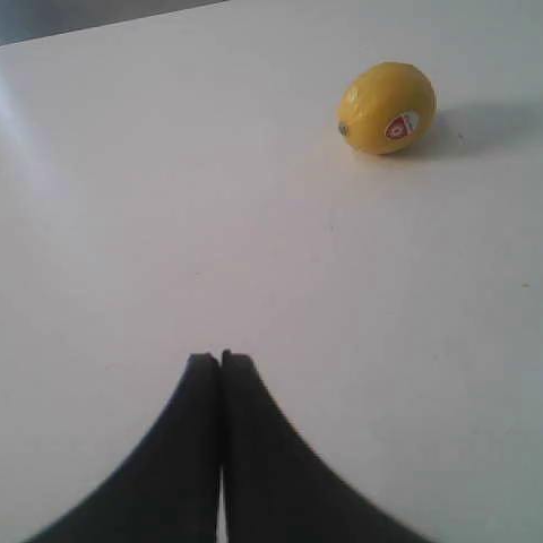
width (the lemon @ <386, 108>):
6 cm
